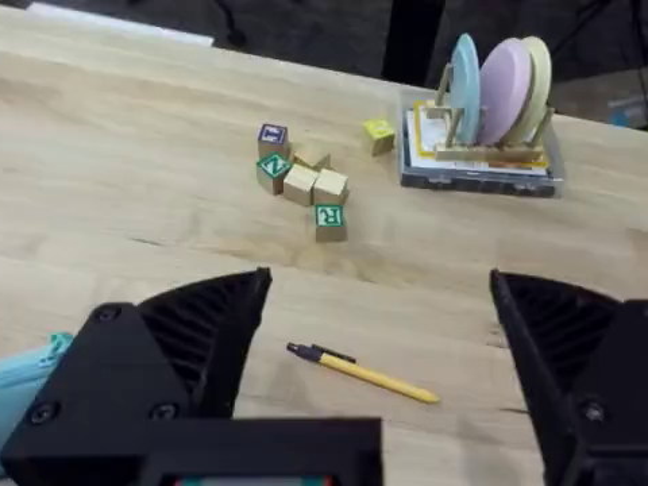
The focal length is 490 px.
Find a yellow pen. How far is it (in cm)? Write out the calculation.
Location: (313, 353)
Edge pixels: (289, 344), (439, 399)
Apparent span = √((439 − 289)² + (399 − 344)²) = 160 px
Real span ≈ 14.6 cm
Distance from the camera = focal length × real span / apparent span = 490 × 14.6 / 160 = 44.7 cm
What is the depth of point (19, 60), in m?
0.622
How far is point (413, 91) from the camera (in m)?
0.649
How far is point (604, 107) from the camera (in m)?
1.987
